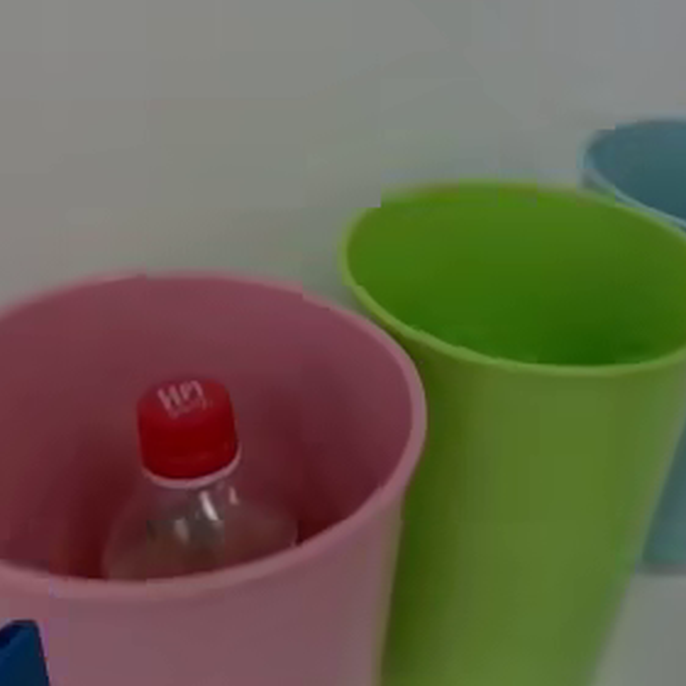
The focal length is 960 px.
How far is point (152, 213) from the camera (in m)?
0.438
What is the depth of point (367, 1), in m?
0.463
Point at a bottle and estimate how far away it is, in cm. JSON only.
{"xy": [194, 496], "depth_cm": 34.6}
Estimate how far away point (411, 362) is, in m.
0.356
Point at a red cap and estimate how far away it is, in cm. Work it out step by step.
Location: (186, 426)
Edges: (179, 379), (193, 479)
Size in pixels = sqrt((193 - 179)**2 + (479 - 379)**2) = 101 px
Actual size ~ 3.6 cm
Depth = focal length * actual size / size in pixels = 960 * 3.6 / 101 = 34.2 cm
